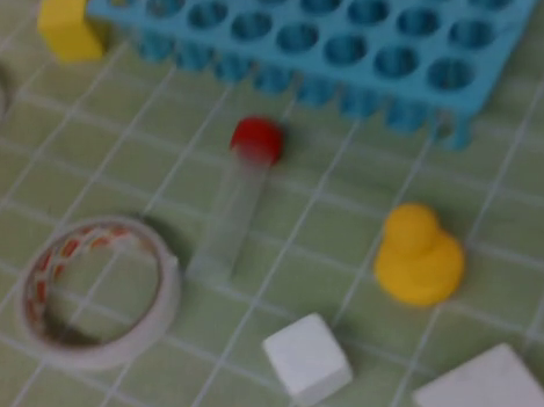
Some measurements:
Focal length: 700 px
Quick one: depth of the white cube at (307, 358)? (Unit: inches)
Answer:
13.6 inches
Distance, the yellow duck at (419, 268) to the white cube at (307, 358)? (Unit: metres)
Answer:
0.075 metres
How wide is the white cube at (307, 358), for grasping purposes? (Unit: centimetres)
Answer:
3.4 centimetres
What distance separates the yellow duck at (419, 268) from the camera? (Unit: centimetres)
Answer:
36.3 centimetres
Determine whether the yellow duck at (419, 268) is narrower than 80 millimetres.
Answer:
yes
